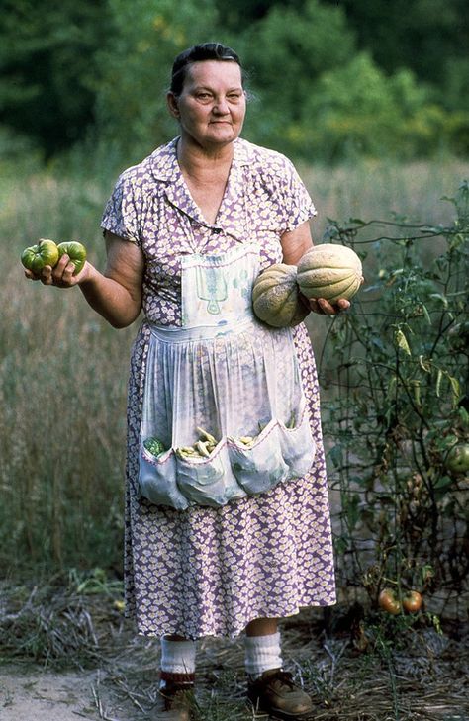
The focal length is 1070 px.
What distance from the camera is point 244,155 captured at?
9.80 feet

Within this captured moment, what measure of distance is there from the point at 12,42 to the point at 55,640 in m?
20.0

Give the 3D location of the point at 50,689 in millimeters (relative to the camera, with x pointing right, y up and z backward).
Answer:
(-589, -1057, -3443)

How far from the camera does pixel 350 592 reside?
3.91m

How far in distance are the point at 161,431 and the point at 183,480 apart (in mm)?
177

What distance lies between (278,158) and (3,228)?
5.84 m

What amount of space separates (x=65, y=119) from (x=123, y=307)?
76.0ft

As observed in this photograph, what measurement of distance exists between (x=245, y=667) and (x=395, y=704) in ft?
1.63

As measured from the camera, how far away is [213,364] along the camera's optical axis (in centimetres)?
283

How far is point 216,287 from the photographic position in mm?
2857

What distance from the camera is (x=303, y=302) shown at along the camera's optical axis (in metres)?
2.86

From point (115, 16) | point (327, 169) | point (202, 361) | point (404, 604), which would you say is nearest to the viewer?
point (202, 361)

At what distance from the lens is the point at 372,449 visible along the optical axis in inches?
138

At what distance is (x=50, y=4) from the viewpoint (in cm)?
2242

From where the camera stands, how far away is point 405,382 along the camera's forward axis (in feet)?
10.8

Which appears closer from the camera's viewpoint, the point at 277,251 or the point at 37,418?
the point at 277,251

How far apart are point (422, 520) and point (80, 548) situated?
1503 millimetres

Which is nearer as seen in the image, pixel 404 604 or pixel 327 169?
pixel 404 604

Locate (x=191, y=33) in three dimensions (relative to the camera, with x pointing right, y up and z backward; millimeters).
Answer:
(-612, 4658, -15266)

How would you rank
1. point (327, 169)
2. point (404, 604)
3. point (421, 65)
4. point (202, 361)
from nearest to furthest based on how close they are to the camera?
point (202, 361) → point (404, 604) → point (327, 169) → point (421, 65)

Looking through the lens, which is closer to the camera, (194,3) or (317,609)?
(317,609)

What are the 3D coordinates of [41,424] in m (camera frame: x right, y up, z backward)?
(-0.81, -0.27, -4.47)

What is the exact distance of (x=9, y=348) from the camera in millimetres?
5492
